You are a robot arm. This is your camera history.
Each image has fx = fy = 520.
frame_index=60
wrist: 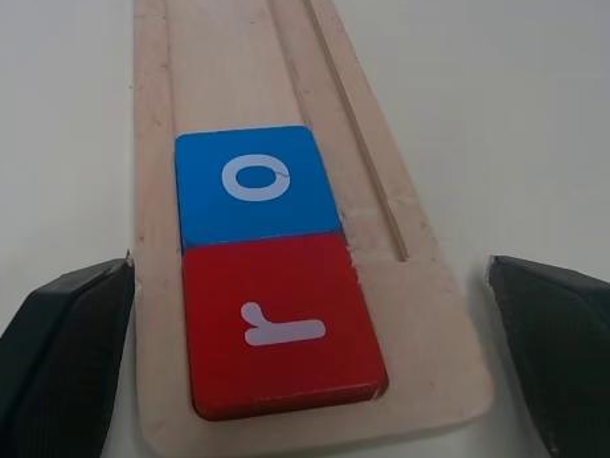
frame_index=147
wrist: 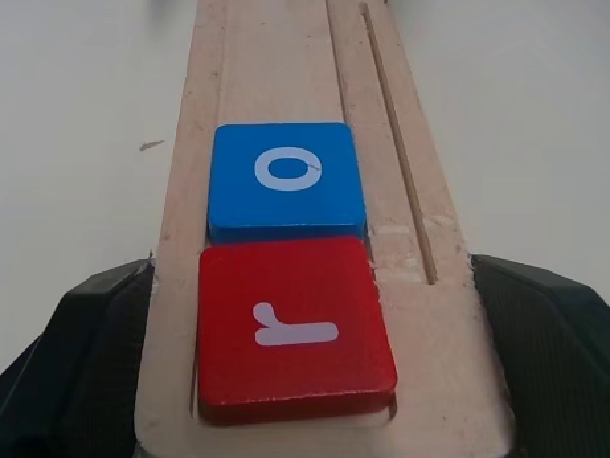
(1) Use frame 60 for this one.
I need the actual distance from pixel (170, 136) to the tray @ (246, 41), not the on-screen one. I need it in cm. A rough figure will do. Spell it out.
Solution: Five centimetres.
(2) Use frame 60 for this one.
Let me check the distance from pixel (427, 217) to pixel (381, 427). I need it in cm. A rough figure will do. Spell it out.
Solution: Five centimetres.
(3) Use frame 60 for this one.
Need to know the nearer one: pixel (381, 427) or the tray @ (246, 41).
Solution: Pixel (381, 427).
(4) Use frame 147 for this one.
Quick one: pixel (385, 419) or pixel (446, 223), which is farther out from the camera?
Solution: Pixel (446, 223).
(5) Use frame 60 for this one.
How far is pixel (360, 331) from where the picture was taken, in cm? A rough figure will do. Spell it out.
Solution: Nine centimetres.
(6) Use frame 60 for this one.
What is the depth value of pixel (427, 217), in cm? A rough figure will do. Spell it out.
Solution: Twelve centimetres.
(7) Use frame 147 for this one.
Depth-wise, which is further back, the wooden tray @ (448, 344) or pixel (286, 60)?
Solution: Pixel (286, 60).
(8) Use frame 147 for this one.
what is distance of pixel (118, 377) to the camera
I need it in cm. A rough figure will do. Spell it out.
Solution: Eight centimetres.
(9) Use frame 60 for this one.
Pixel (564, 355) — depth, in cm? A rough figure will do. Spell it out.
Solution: Eight centimetres.
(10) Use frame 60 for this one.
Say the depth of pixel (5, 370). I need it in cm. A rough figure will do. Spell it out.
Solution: Six centimetres.
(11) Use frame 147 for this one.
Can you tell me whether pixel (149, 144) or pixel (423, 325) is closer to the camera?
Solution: Pixel (423, 325).
